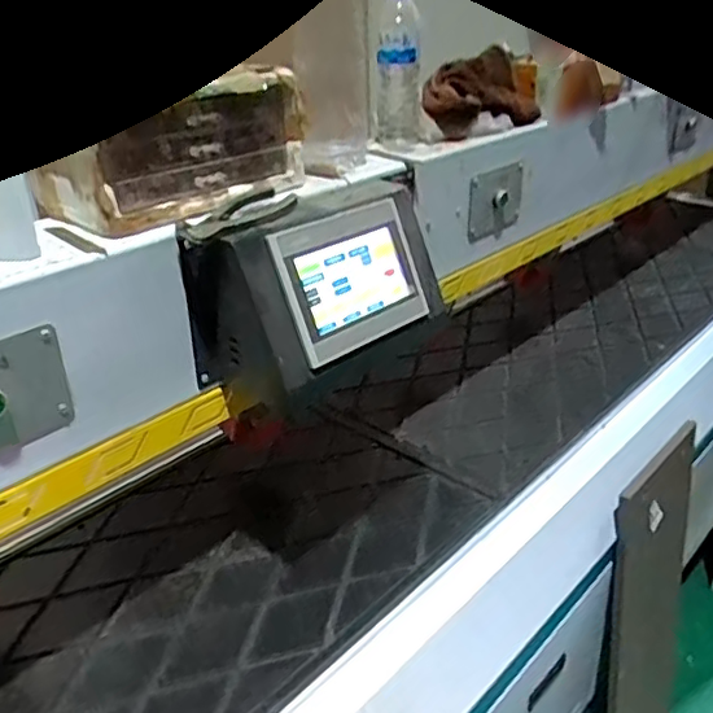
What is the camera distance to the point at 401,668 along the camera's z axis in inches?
34.30

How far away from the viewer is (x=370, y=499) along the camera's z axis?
113.8 cm

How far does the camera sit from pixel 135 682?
0.825m

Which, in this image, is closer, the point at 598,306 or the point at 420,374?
the point at 420,374

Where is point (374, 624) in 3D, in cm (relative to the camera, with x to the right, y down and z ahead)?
(2.1, 32.3, 88.7)

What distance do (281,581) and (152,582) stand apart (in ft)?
0.556

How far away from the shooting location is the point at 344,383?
124.9cm

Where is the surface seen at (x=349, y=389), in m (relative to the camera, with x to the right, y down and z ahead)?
(-0.012, 0.057, 1.258)

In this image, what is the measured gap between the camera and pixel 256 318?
763 millimetres

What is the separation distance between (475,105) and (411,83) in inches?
3.81

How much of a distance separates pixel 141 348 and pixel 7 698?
0.420 m

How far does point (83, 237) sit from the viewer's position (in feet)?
2.377

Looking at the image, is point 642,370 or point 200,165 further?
point 642,370

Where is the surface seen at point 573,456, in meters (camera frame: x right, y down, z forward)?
(0.372, 0.172, 1.262)

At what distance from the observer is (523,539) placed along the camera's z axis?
1166mm

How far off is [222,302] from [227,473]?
0.421m

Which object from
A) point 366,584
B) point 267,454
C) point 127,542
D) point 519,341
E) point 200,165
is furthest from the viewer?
point 519,341

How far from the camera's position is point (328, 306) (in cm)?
81.4

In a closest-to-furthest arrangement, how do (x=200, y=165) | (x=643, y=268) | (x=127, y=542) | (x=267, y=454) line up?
(x=200, y=165) < (x=127, y=542) < (x=267, y=454) < (x=643, y=268)

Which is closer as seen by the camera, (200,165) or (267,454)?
(200,165)

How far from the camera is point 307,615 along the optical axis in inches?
35.46

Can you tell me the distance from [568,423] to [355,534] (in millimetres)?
464

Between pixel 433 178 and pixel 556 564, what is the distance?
645 mm
